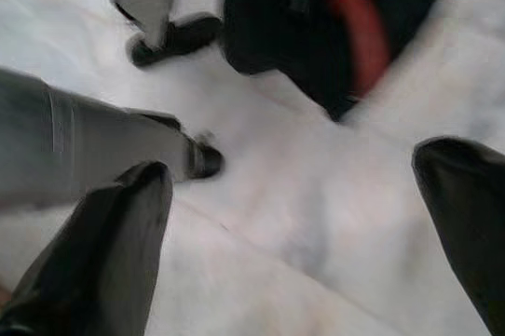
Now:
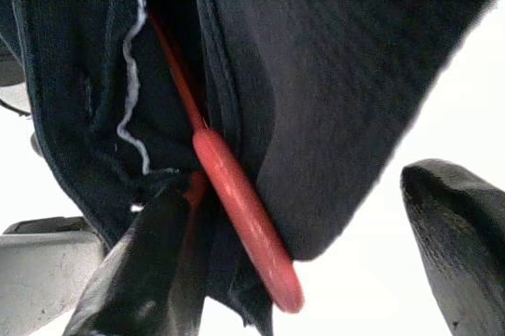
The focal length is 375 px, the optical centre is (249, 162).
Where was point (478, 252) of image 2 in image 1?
on the gripper
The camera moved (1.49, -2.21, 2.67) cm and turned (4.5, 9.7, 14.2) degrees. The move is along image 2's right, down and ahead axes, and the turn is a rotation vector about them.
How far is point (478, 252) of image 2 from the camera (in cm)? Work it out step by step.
In image 1: it moves with the camera, so can't triangulate
Estimated depth: about 6.5 cm
